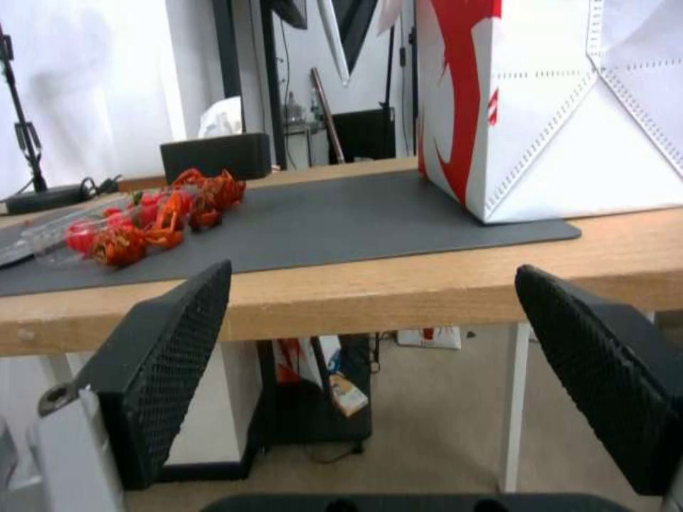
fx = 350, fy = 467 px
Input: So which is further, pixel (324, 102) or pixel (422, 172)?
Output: I'd go with pixel (324, 102).
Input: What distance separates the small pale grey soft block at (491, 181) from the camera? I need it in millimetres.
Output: I can't find the small pale grey soft block in this picture.
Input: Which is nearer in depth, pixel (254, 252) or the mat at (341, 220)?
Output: Pixel (254, 252) sits closer.
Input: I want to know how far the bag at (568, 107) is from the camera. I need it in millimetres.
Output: Around 294 mm.
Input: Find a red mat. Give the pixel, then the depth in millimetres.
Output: I can't answer that: there isn't a red mat in the photo.
